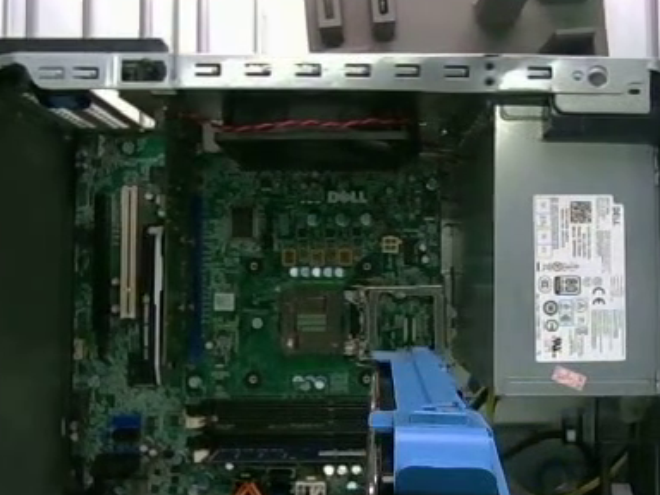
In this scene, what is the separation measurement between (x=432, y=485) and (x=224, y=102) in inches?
9.39

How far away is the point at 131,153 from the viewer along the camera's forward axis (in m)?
0.466

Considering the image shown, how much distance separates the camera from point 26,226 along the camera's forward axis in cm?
38.0

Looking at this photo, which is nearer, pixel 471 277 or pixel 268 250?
pixel 471 277

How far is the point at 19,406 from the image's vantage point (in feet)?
1.220

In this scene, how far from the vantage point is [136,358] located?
1.504ft

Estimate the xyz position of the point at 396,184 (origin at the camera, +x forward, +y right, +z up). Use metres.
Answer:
(0.456, 0.045, 0.042)

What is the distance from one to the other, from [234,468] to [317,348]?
9.4cm

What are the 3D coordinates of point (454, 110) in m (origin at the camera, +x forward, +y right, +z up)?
(0.331, 0.061, 0.067)

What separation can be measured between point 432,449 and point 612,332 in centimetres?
21.9

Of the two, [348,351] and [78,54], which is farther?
[348,351]

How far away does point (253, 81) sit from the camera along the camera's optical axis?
0.998 feet

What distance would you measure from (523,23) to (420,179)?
0.442ft

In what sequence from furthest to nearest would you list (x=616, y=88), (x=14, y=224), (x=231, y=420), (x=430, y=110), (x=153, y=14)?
(x=153, y=14)
(x=231, y=420)
(x=14, y=224)
(x=430, y=110)
(x=616, y=88)

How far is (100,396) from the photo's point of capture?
1.505ft

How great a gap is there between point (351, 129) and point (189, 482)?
10.65 inches

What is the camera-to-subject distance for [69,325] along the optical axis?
0.458 m

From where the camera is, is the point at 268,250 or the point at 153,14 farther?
the point at 153,14

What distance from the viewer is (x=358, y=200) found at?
457 mm

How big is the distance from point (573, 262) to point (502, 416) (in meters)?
0.182

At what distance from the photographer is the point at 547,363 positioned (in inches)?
12.11

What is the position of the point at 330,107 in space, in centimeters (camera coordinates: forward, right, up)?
(31.4, 0.1, 6.4)

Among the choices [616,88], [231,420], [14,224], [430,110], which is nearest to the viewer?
[616,88]
